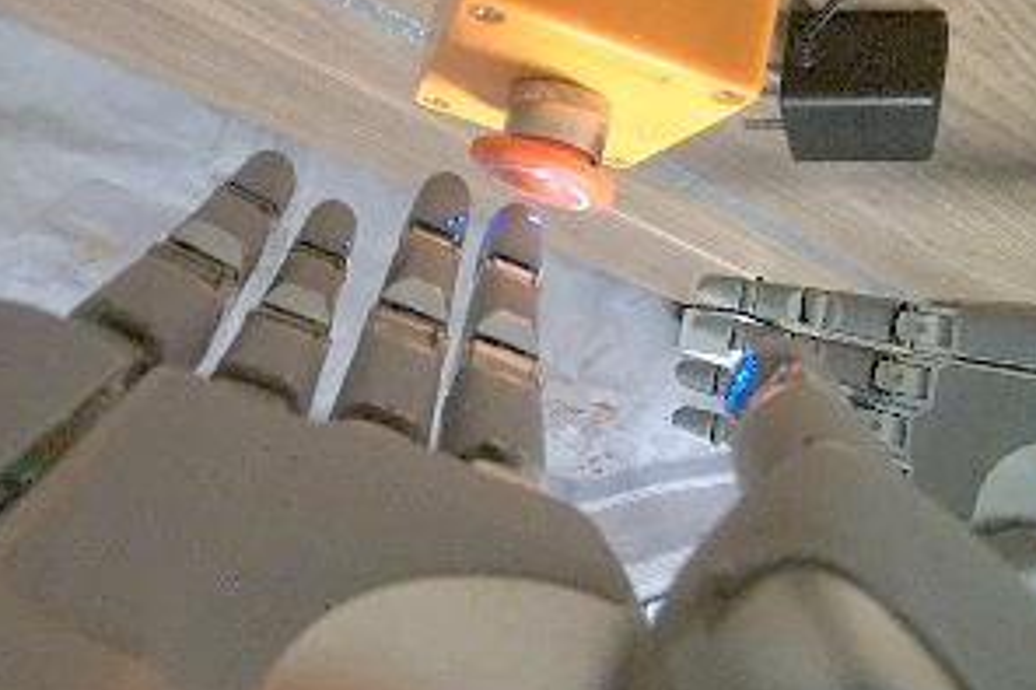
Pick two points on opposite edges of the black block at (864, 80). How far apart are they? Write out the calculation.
Actual span ≈ 4.8 cm
Endpoints: (864, 12), (864, 159)
Span in the image = 159 - 12 = 147 px
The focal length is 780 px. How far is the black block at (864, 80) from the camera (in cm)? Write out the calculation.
Depth = focal length · actual span / span in the image = 780 · 4.8 / 147 = 25.5 cm
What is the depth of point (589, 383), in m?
0.79
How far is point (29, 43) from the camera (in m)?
0.52
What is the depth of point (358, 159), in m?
0.61
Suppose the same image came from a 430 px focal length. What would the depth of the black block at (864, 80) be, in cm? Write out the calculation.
Depth = focal length · actual span / span in the image = 430 · 4.8 / 147 = 14.0 cm
